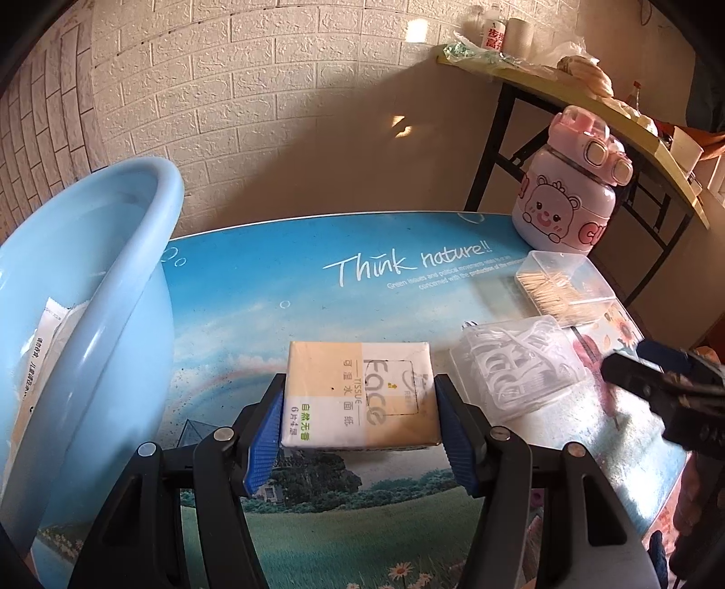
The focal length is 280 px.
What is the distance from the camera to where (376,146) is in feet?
2.178

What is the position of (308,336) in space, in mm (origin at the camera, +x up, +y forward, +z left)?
(-17, 160, 31)

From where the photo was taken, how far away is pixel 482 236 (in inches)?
9.90

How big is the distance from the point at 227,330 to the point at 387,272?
0.117m

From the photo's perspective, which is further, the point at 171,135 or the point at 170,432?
the point at 171,135

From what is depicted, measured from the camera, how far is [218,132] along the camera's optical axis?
52.0cm

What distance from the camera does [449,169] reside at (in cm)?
75.8

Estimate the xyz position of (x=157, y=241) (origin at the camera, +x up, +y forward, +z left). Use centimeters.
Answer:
(1.9, 6.4, 6.0)

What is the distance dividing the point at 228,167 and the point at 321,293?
25.13 inches

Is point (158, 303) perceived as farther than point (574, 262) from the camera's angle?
No

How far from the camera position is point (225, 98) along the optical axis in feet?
1.505

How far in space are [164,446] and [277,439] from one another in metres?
0.076

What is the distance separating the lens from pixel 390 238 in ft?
0.757

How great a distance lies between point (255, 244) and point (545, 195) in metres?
0.266

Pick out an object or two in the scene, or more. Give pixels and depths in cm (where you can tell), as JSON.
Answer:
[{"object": "tissue pack", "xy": [358, 394], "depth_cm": 10.4}, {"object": "light blue plastic basin", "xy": [136, 254], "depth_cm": 5.6}, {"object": "white printed packet", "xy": [45, 345]}, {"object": "table", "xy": [281, 281], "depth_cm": 18.7}]

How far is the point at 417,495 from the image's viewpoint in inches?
4.16

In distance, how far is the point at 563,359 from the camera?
13.7 centimetres

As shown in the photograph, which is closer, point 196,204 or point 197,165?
point 197,165
